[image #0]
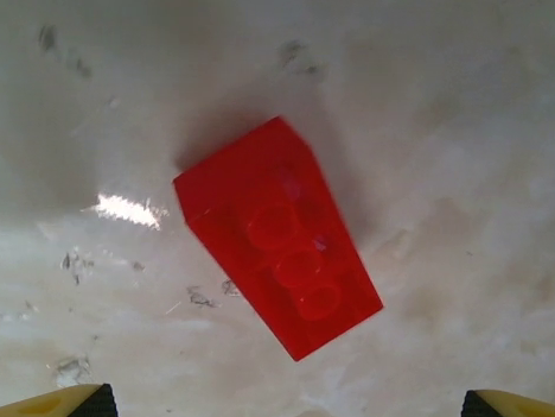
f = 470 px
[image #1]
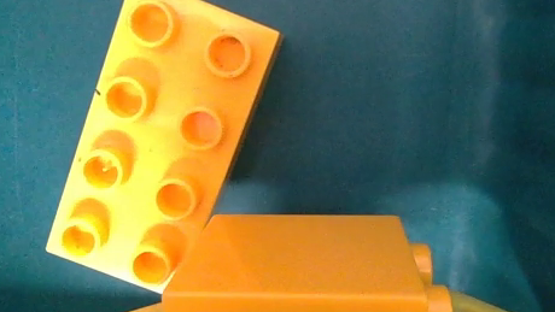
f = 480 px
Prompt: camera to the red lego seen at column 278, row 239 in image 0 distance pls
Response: It's roughly 113 mm from the lens.

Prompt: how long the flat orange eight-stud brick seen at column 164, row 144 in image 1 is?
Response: It's 63 mm long.

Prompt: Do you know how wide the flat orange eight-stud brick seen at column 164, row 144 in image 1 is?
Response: It measures about 32 mm.

